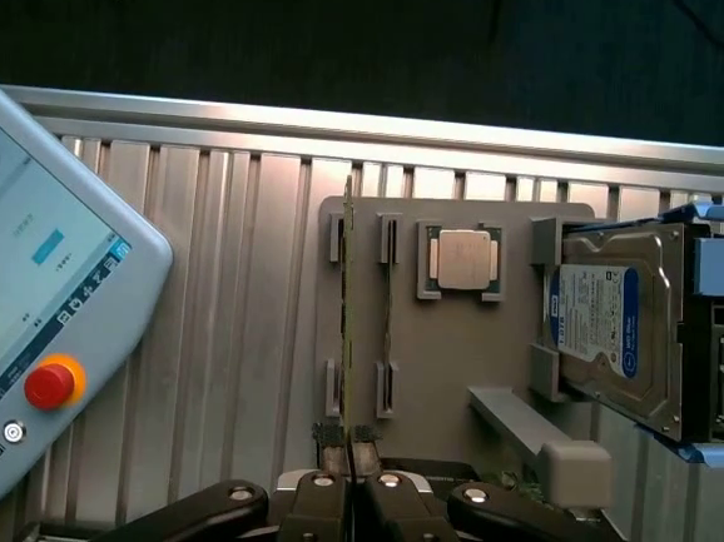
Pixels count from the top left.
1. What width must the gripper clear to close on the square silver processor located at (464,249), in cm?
3.8
